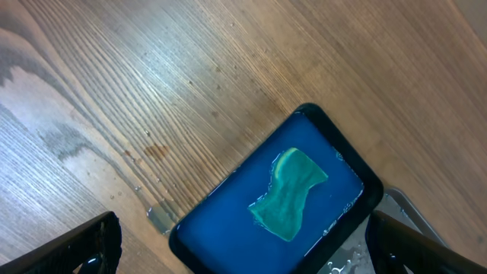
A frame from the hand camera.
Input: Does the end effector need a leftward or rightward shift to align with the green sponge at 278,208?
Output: right
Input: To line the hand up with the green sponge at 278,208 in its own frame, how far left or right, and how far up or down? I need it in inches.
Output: Go 1.9 inches to the right and 6.8 inches down.
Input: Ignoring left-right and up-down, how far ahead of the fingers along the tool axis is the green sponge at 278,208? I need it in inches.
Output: 7.9 inches or so.
